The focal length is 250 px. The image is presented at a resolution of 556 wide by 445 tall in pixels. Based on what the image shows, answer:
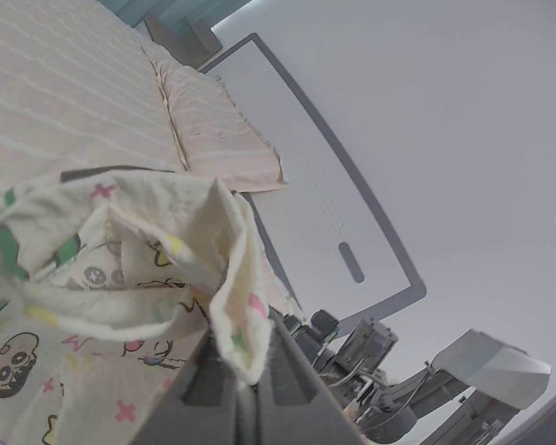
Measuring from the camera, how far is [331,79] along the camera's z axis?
0.968 m

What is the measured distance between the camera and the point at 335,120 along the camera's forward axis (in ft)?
3.106

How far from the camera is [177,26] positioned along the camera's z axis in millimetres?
1171

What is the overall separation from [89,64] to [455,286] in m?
1.283

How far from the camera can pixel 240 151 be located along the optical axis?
31.39 inches

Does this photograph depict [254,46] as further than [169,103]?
Yes

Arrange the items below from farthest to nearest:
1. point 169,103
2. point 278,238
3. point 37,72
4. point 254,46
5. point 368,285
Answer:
point 254,46 > point 278,238 > point 368,285 > point 169,103 > point 37,72

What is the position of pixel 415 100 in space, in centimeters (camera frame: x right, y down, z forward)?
(56.6, -46.5, 85.2)

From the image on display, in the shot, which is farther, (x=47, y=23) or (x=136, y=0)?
(x=136, y=0)

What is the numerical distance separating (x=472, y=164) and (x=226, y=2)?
5.216ft

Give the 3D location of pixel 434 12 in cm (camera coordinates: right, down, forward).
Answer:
(80.4, -96.3, 82.6)

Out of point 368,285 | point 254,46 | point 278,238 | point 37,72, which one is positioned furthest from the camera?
point 254,46

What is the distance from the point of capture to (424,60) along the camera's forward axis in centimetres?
84.3

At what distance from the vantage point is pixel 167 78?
0.749 meters

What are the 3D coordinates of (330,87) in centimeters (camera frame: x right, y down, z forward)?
(24.0, -57.6, 96.5)

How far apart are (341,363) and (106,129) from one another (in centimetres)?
59.4

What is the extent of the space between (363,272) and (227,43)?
1.379m

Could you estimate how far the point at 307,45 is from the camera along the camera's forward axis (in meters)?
1.017

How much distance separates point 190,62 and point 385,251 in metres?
1.414

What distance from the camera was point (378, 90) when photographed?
0.900m

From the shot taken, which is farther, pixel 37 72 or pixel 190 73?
pixel 190 73

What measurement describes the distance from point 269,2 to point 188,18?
521mm

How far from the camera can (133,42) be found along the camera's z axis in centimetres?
69.9
